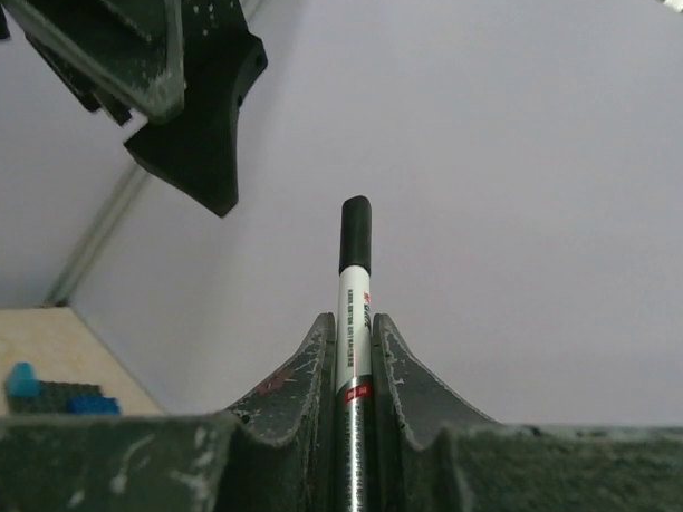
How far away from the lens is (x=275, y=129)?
80.8 centimetres

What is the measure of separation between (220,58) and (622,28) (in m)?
0.599

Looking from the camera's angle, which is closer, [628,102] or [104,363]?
[628,102]

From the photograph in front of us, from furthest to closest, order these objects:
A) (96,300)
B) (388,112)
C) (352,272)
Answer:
1. (96,300)
2. (388,112)
3. (352,272)

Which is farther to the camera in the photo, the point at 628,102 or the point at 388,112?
the point at 388,112

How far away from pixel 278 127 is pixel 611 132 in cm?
50.2

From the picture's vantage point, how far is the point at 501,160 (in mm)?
673

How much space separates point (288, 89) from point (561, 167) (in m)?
0.448

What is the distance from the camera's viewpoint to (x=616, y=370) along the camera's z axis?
1.983ft

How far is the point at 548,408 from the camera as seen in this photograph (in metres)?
0.631

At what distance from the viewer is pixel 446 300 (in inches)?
27.16

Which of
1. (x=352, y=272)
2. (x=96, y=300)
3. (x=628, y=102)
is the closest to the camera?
(x=352, y=272)

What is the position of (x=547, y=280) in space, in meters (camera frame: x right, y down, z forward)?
(0.282, 0.033, 0.641)

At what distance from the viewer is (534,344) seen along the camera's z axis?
643mm

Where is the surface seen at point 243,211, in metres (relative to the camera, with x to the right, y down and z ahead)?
(-0.161, -0.074, 0.818)

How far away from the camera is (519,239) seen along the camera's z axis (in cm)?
65.7

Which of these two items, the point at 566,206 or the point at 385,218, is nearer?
the point at 566,206

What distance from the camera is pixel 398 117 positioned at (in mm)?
732

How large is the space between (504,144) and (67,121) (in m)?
0.640

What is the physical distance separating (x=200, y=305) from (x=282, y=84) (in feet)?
1.299

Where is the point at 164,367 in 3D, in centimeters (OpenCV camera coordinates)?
(-30.3, 19.3, 85.0)

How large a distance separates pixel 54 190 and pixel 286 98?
15.62 inches

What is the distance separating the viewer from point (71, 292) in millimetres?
932
